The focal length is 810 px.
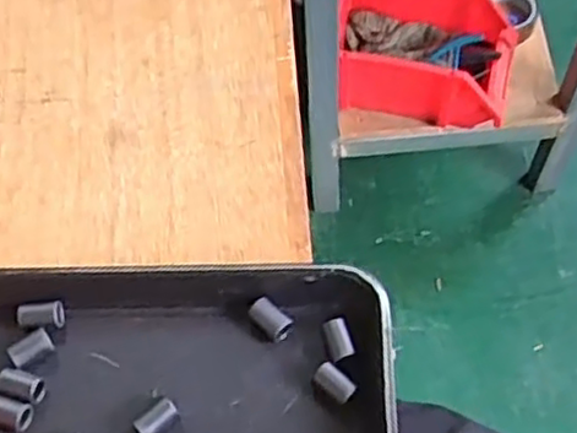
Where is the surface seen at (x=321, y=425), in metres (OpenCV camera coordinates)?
(0.016, 0.099, 0.380)

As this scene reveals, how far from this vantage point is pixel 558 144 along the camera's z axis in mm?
1204

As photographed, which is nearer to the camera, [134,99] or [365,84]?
[134,99]

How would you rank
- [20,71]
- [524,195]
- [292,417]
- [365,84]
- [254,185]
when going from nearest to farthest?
[292,417] → [254,185] → [20,71] → [365,84] → [524,195]

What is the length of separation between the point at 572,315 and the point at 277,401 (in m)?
0.914

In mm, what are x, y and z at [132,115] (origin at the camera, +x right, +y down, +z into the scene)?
(-92, -59, 480)

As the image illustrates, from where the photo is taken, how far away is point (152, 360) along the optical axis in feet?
1.319

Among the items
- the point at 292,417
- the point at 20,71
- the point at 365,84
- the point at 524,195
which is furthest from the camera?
the point at 524,195

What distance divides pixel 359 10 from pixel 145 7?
25.88 inches

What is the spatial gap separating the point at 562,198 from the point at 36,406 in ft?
3.484

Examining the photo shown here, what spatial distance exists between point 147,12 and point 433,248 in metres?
0.837

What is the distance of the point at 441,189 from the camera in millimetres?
1314

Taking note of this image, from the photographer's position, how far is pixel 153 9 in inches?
20.66

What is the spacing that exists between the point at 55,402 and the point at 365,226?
0.931 m

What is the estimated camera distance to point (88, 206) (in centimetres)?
45.2

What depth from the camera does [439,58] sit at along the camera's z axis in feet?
3.667

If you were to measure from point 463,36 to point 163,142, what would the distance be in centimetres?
76.3

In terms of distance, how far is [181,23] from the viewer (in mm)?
517

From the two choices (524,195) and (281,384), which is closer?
(281,384)

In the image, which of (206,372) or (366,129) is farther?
(366,129)

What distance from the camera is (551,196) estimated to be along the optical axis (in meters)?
1.288

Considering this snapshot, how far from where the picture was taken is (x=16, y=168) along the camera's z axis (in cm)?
46.6

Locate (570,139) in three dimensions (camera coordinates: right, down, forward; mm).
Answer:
(409, -112, 1185)
